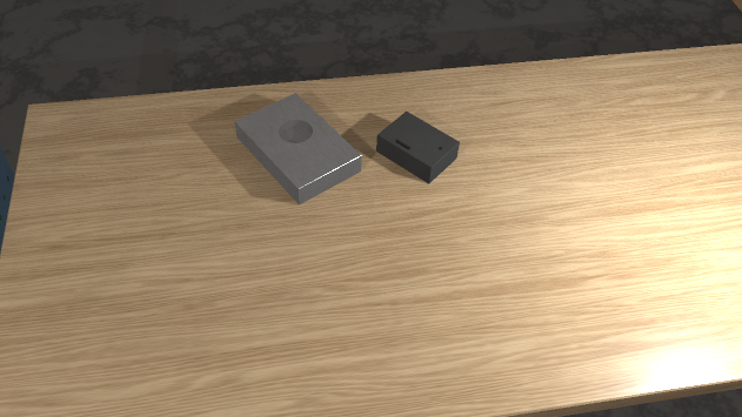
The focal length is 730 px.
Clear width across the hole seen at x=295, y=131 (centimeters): 5
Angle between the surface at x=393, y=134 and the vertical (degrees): 89
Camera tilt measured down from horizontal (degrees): 50
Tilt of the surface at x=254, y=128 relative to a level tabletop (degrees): 0
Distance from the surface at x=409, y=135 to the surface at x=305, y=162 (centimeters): 17
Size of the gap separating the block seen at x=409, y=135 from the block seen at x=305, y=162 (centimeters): 5
